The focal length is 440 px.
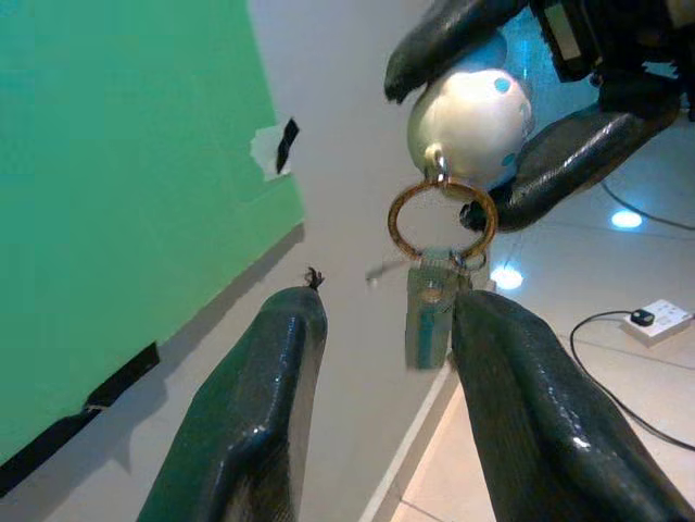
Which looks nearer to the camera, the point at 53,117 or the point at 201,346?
the point at 53,117

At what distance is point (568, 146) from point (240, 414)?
0.115m

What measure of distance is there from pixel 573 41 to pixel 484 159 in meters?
0.060

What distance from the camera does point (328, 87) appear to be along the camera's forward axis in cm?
47.0

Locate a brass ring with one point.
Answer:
[442, 218]

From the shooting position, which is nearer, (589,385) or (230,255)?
(589,385)

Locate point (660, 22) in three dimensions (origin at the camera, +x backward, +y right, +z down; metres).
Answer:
(-0.131, 0.092, -0.071)

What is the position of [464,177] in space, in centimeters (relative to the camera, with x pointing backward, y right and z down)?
(-11.7, 3.0, -2.2)

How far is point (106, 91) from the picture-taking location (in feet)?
0.891

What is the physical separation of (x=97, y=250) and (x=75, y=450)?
0.461 feet

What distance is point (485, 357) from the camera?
79 mm

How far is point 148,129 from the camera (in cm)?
29.7

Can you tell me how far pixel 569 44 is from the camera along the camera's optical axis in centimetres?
13.9

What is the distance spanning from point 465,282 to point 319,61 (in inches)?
15.41

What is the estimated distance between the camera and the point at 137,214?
11.85 inches

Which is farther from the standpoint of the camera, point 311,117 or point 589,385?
point 311,117

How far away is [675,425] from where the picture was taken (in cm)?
82.9

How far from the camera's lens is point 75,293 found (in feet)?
0.900
